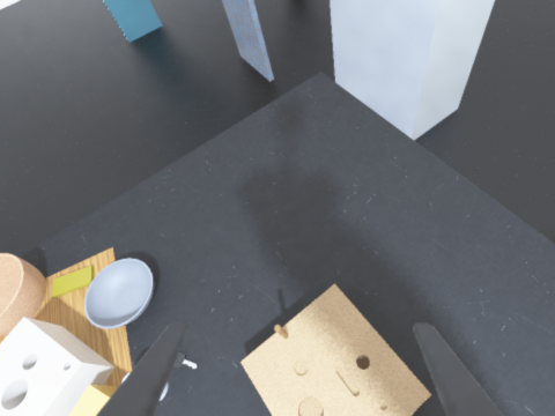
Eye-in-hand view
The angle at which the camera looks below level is 57 deg.
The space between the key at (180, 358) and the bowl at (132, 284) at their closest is 83 millimetres.
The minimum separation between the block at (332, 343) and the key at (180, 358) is 80 millimetres.
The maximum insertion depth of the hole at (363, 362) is 23 millimetres.
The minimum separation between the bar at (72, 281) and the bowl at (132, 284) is 33 millimetres.
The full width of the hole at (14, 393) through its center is 37 millimetres.
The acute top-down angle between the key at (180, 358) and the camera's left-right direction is 21 deg.
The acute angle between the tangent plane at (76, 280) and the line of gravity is 89 deg.
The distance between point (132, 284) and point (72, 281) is 116 millimetres.
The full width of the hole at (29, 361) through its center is 22 millimetres.
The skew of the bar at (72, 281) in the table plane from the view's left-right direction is 16 deg.
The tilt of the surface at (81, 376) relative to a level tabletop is 90 deg.
